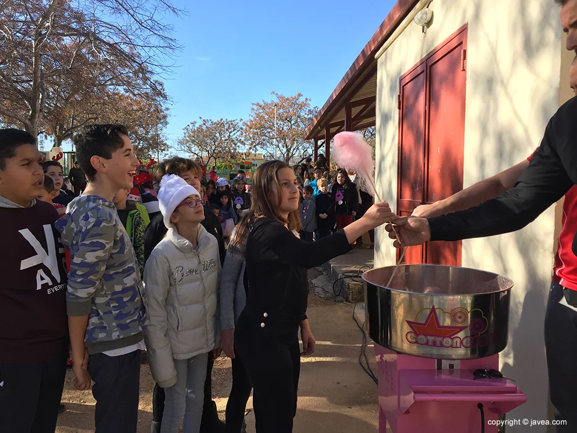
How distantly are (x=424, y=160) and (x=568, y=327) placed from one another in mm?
3094

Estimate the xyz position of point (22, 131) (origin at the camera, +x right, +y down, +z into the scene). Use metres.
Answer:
(-1.47, -0.47, 2.13)

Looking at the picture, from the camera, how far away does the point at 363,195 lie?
920cm

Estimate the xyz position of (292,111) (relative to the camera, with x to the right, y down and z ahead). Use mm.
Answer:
(447, -12829, 46969)

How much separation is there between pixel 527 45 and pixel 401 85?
8.72 feet

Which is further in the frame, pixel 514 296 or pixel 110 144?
pixel 514 296

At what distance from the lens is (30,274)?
1.90 m

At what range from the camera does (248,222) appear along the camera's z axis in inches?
93.6

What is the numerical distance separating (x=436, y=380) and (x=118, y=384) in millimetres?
1538

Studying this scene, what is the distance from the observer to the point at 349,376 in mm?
3898

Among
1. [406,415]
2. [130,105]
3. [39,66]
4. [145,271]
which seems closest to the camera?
[406,415]

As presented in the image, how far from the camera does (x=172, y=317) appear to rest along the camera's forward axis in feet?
8.04

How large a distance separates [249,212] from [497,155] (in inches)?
73.1

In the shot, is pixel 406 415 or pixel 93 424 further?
pixel 93 424

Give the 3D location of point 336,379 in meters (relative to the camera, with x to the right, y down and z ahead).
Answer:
(0.48, 1.63, 3.85)

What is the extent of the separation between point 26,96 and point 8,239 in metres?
11.4

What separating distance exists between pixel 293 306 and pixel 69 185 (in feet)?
54.4

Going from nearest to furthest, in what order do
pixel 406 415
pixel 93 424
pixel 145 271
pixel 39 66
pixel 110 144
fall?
pixel 406 415 < pixel 110 144 < pixel 145 271 < pixel 93 424 < pixel 39 66

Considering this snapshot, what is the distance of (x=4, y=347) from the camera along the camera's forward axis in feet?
6.07

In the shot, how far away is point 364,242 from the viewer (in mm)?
9656

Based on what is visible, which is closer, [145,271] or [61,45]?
[145,271]

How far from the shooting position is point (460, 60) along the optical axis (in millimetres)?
3406

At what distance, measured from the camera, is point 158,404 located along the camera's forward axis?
2676 millimetres
